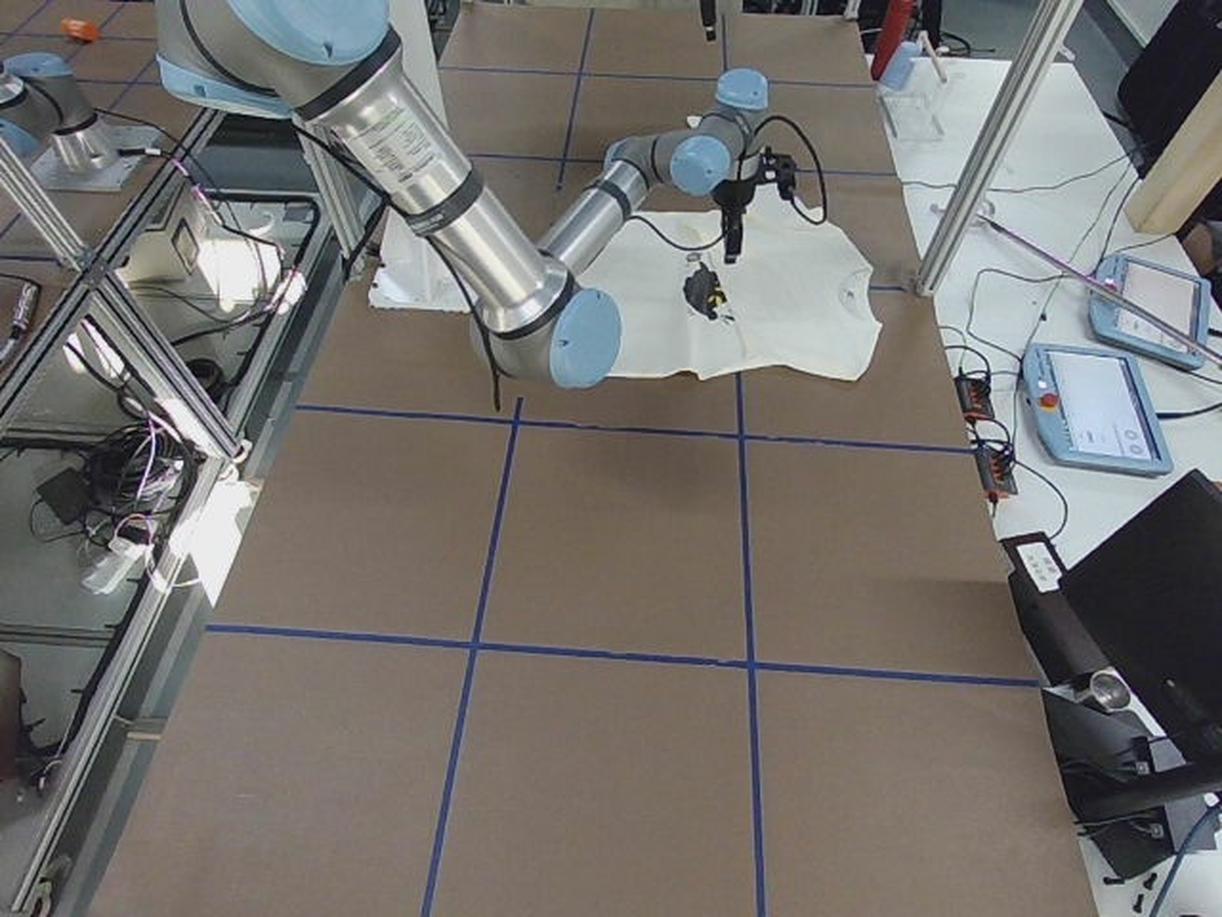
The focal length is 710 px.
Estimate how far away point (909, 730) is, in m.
0.95
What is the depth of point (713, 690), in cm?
98.3
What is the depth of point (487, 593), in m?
1.06
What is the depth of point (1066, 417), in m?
1.35
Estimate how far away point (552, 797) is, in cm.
90.8
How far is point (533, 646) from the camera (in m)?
1.02
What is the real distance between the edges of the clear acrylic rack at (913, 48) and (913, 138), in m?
0.24
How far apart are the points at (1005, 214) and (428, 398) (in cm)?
149.5
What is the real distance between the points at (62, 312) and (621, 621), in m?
1.34
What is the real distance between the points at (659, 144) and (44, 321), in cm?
129.2
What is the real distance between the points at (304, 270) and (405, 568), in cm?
184.4
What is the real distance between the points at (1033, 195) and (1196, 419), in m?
0.72
